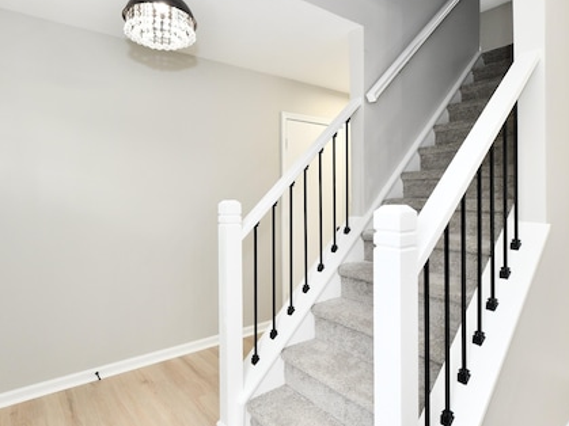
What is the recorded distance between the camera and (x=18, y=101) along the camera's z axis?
237 cm

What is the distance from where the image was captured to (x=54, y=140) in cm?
249

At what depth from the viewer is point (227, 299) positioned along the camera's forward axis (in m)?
1.93

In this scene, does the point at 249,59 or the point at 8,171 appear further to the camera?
the point at 249,59

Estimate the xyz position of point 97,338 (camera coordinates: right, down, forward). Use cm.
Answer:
(-130, 87, 270)

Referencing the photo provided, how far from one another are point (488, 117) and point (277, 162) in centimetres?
229

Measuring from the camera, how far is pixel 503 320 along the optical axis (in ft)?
4.76

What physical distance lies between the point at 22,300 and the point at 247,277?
165 centimetres

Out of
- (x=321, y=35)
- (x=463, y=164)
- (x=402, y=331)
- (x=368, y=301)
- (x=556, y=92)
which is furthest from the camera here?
(x=321, y=35)

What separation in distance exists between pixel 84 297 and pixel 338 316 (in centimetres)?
174

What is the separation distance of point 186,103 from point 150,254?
120 cm

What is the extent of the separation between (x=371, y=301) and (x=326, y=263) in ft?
1.20

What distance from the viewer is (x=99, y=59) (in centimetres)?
264

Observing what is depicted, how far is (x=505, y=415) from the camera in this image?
4.71 ft

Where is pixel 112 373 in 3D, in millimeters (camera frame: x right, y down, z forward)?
(-1204, 1120, 2729)

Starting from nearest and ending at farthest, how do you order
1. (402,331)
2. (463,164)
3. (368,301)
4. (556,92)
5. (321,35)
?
1. (402,331)
2. (463,164)
3. (556,92)
4. (368,301)
5. (321,35)

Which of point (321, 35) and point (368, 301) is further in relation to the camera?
point (321, 35)

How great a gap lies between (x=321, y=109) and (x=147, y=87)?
1769 millimetres

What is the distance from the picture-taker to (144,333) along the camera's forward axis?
2896mm

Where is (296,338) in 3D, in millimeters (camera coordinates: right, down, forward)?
(67, 694, 2171)

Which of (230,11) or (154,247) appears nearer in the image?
(230,11)

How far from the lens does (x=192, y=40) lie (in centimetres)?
208

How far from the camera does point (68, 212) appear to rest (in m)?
2.56
